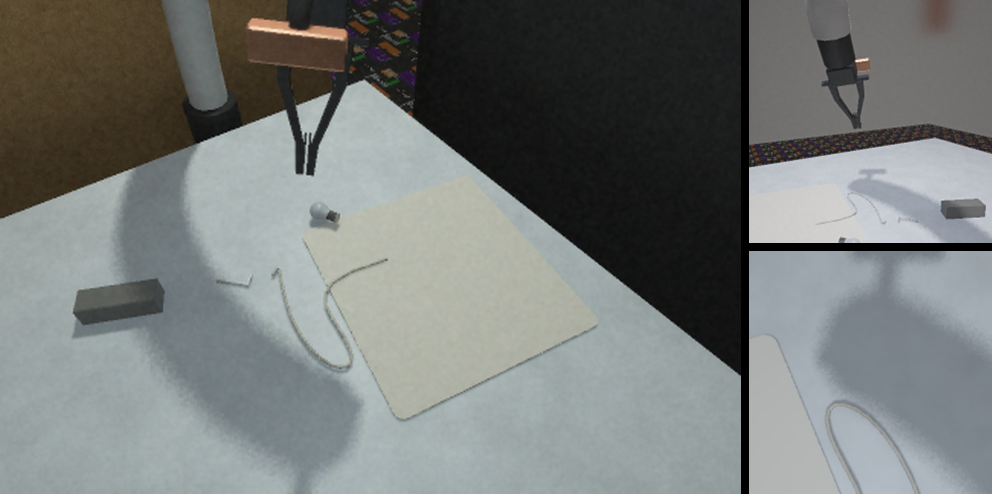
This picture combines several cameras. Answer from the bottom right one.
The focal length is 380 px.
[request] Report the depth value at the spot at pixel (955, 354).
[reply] 0.340m
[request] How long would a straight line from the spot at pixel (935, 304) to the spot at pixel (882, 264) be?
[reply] 0.061m
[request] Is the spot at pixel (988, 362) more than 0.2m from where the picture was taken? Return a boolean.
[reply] true
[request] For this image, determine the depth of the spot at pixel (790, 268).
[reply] 0.363m
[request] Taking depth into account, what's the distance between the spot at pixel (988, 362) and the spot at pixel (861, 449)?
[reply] 0.136m
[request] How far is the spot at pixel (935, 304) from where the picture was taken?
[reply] 0.356m
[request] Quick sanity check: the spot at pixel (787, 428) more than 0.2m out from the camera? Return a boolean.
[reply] true
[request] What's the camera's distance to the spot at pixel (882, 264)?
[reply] 0.368m
